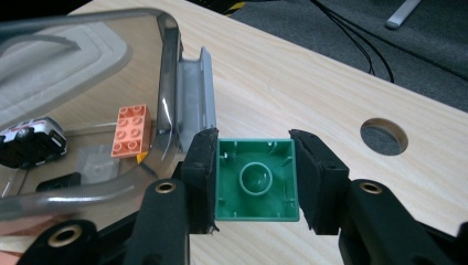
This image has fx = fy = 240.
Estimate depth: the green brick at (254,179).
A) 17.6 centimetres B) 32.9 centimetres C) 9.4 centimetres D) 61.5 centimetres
C)
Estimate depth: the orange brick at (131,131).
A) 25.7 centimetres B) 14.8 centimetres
A)
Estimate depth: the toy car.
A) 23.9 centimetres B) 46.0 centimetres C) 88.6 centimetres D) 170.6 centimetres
A)
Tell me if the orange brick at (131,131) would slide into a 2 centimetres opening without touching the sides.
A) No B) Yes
A)
